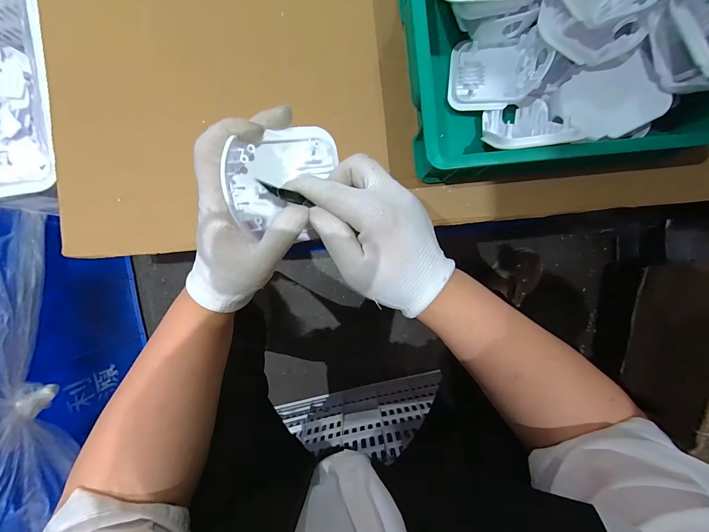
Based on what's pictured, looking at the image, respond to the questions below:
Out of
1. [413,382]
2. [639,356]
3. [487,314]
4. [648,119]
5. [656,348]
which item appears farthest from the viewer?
[413,382]

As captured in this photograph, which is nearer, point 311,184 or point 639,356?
point 311,184

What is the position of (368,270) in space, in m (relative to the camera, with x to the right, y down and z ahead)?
(0.009, 0.003, 0.213)

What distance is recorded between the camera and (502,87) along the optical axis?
355 millimetres

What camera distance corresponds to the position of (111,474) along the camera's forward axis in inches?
9.32

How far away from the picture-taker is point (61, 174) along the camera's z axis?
14.75 inches

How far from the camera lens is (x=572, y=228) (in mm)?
719

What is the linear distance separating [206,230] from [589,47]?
41.2 cm

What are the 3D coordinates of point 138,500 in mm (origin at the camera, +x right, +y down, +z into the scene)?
(-171, 186, 245)

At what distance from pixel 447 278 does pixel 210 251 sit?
6.83 inches

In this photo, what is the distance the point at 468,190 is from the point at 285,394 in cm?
67.7

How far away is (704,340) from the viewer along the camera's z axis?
35.0 cm

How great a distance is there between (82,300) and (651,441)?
0.795 metres

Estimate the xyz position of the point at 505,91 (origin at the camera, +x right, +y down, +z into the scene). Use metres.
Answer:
(0.174, -0.200, 0.354)

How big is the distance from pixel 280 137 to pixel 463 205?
244 millimetres

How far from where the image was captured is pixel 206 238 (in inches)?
8.79

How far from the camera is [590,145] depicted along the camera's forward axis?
318 mm

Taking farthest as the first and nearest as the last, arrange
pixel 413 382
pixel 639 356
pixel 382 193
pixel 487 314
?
1. pixel 413 382
2. pixel 639 356
3. pixel 487 314
4. pixel 382 193

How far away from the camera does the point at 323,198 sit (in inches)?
8.56

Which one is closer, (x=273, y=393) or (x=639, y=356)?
(x=639, y=356)

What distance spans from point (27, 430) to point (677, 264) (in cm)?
101.5

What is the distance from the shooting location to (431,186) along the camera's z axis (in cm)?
38.6

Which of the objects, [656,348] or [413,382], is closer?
[656,348]
